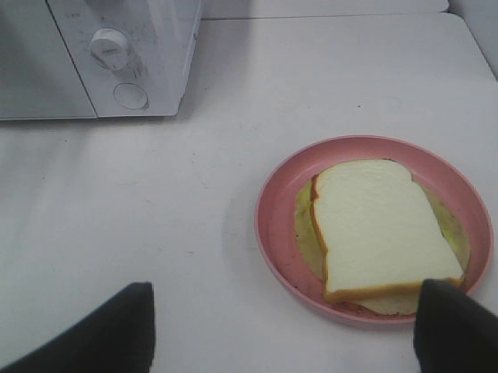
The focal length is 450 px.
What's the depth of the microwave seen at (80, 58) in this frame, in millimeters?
The microwave seen at (80, 58) lies at roughly 462 millimeters from the camera.
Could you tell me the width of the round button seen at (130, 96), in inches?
The round button seen at (130, 96) measures 1.4 inches across.
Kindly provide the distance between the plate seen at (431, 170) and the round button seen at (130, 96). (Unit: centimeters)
distance from the plate seen at (431, 170) to the round button seen at (130, 96) is roughly 33.4 centimeters
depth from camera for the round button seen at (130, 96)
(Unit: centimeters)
The estimated depth of the round button seen at (130, 96) from the camera is 49.9 centimeters.
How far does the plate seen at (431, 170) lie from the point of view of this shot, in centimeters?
The plate seen at (431, 170) sits 45.2 centimeters from the camera.
